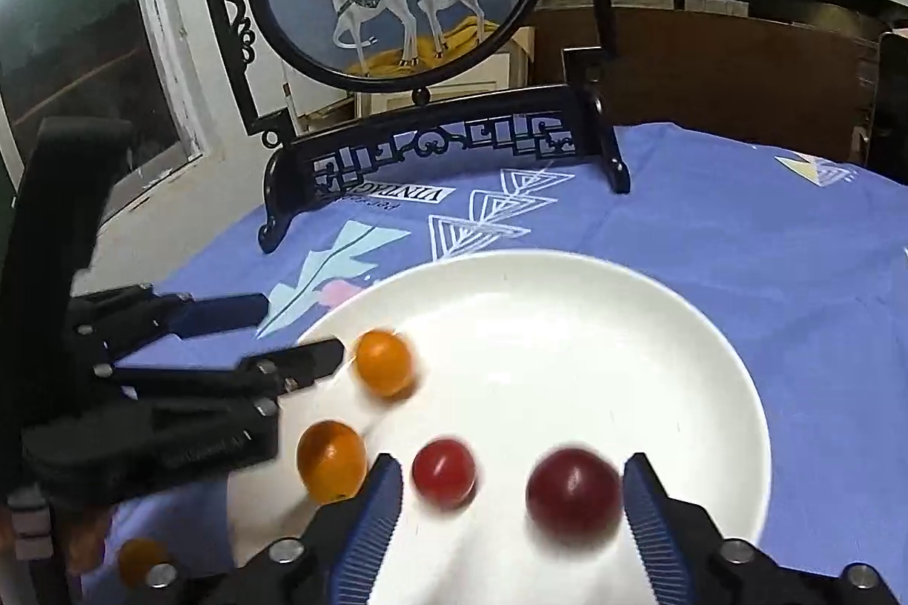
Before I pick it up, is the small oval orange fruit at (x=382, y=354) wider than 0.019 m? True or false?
true

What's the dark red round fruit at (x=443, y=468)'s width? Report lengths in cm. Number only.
2.9

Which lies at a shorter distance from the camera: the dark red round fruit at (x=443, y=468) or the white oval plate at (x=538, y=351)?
dark red round fruit

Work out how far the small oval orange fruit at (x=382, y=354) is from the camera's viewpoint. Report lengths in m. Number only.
0.225

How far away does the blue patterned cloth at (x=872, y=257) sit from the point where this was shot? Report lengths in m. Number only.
0.281

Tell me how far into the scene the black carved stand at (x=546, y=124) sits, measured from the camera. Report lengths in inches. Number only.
17.3

